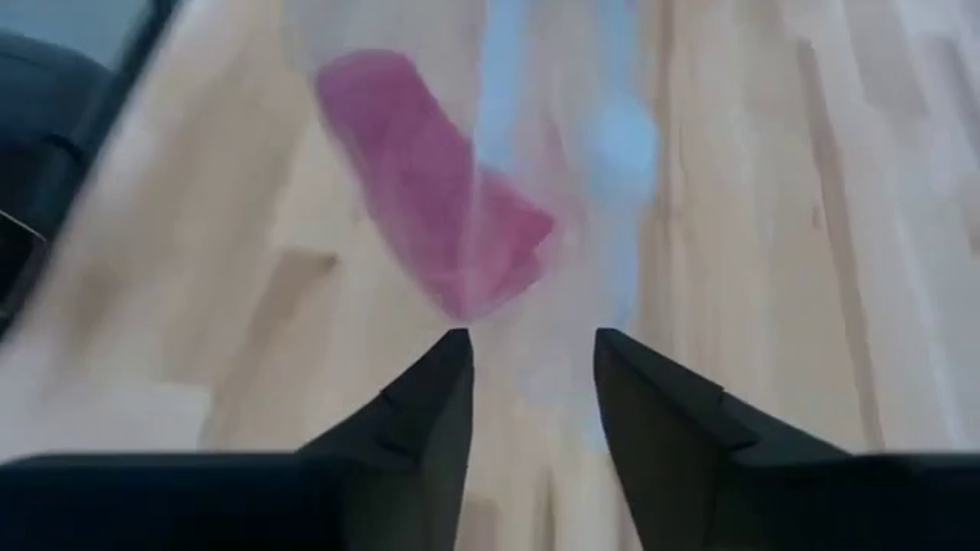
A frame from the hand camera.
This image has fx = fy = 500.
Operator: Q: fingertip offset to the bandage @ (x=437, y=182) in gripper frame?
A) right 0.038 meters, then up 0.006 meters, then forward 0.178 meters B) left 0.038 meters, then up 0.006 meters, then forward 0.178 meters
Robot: B)
